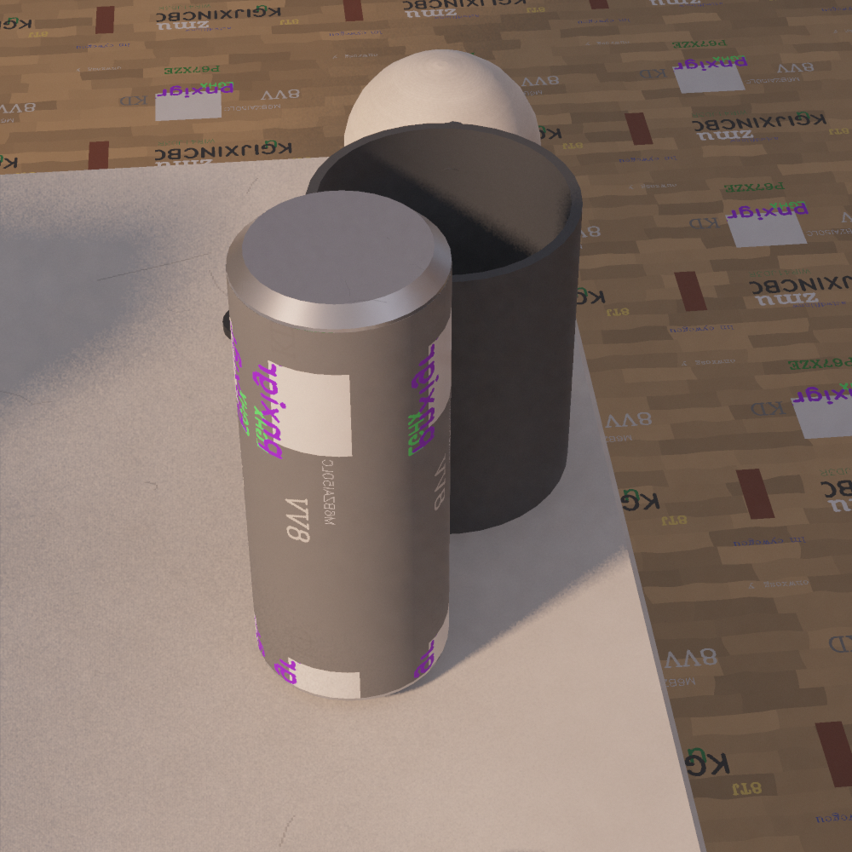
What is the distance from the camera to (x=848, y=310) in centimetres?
190.1

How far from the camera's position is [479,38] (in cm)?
227.7

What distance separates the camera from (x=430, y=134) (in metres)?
0.587

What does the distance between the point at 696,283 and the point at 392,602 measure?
1453 millimetres

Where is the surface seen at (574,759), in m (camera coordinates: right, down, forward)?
(0.039, 0.087, 0.528)

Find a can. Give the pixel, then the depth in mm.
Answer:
(345, 438), 476 mm

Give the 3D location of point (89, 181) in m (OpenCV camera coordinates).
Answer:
(-0.121, -0.088, 0.728)

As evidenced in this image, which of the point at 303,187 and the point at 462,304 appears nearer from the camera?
the point at 462,304

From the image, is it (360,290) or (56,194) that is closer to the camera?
(360,290)

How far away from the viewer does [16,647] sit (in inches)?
21.95

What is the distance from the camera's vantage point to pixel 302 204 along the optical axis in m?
0.484

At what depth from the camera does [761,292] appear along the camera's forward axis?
6.307 ft

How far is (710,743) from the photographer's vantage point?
59.33 inches

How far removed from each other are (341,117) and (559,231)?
1603 mm

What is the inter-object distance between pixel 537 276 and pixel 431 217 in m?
0.075

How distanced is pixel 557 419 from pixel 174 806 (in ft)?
0.523

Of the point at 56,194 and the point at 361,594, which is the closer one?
the point at 361,594

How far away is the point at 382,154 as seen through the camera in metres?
0.586
